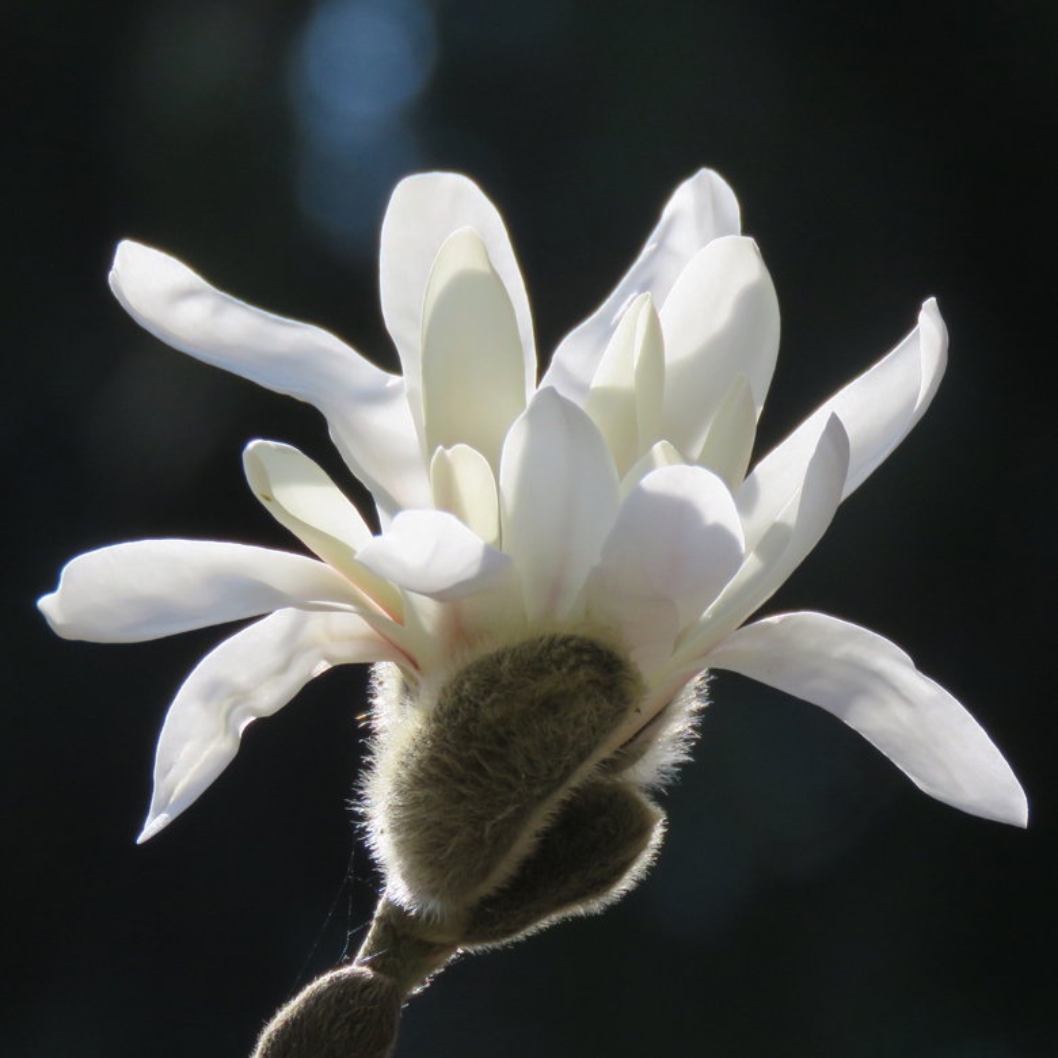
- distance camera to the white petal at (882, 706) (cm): 15.2
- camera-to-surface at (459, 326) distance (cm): 16.0
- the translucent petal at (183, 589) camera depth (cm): 14.5
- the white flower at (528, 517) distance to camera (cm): 14.6
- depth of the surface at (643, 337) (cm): 15.4
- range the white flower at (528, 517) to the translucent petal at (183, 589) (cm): 2.9
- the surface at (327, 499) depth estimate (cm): 15.6
